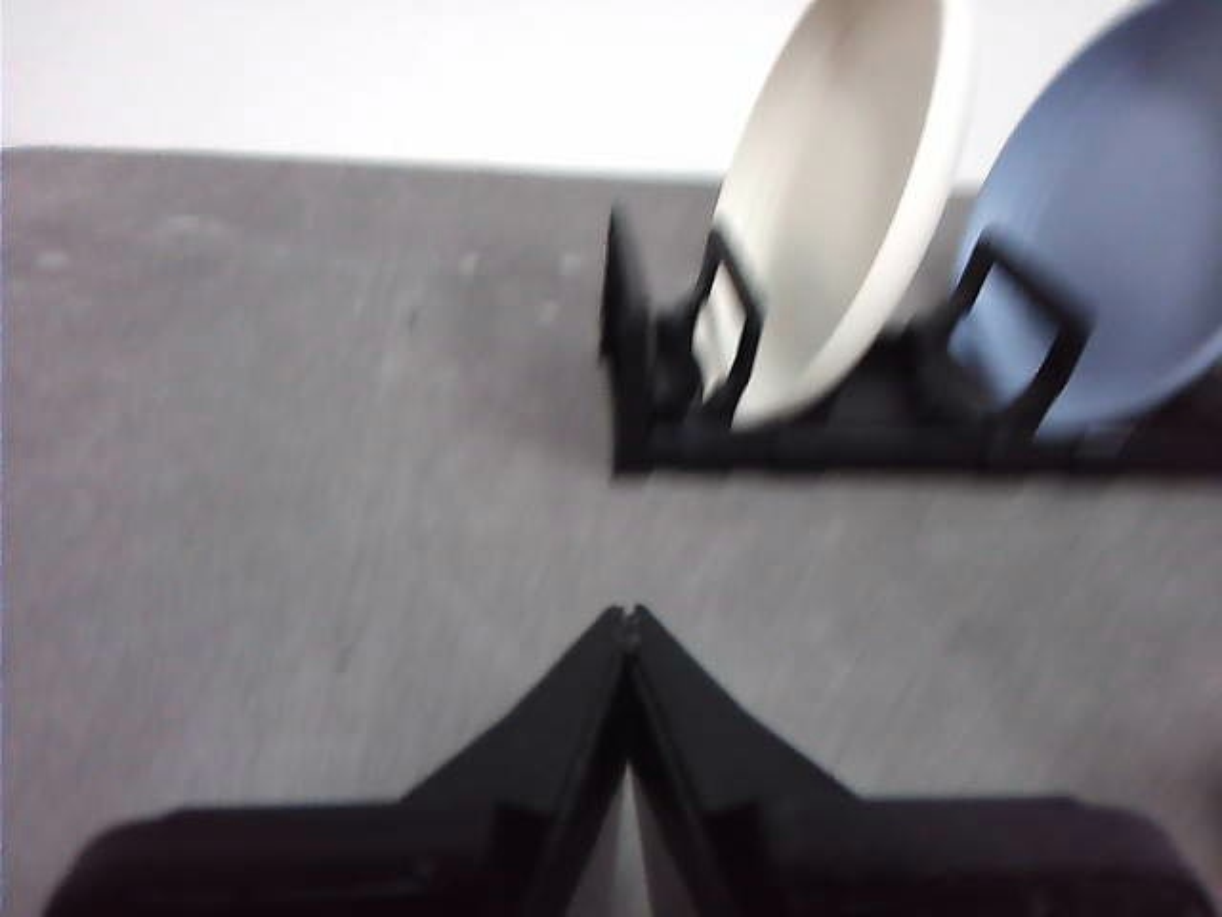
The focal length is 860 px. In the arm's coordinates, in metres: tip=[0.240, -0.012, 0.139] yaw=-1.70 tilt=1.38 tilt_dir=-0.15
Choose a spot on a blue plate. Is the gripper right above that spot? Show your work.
Blue plate: pixel (1117, 268)
Going straight down, the gripper lands: below the image
Offset right in the image ≈ 0.238 m
Offset up in the image ≈ 0.312 m
Image right, in the arm's axes = (cos(yaw), sin(yaw)) = (cos(-1.70), sin(-1.70)) = (-0.129, -0.992)
Image up, in the arm's axes = (-sin(yaw), cos(yaw)) = (0.992, -0.129)
Move = offset right * image right + offset up * image up = 0.238 * (-0.129, -0.992) + 0.312 * (0.992, -0.129) = (0.279, -0.276) m
Target = tip + move = (0.240, -0.012) + (0.279, -0.276) = (0.519, -0.288) m
Length of the move = sqrt(0.279^2 + (-0.276)^2) = 0.392 m
Lined up (within 0.02 m)? 0.392 >= 0.02, so no
